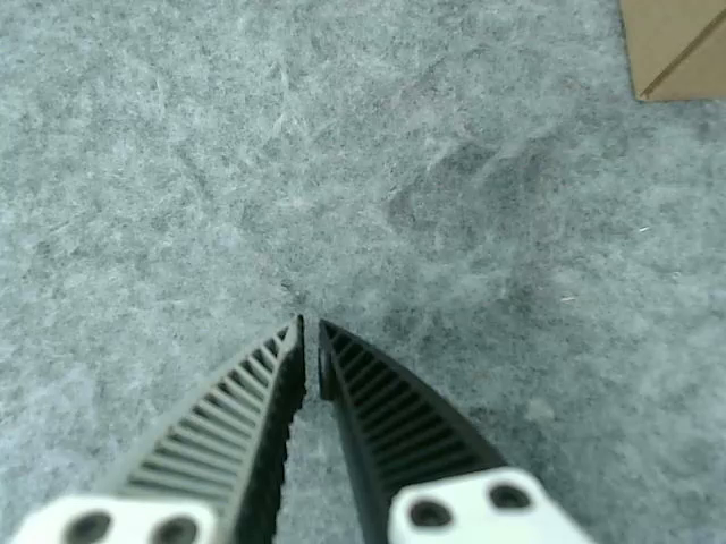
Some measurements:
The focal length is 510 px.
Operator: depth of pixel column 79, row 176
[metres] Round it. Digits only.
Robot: 0.16
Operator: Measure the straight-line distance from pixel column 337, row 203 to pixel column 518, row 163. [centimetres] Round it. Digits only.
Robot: 6
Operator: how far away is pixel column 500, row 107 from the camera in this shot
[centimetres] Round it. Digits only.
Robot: 16
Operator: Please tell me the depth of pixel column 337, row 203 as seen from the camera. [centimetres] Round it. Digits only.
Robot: 16
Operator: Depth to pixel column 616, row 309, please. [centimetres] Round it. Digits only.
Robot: 15
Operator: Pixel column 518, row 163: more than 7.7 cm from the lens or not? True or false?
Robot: True
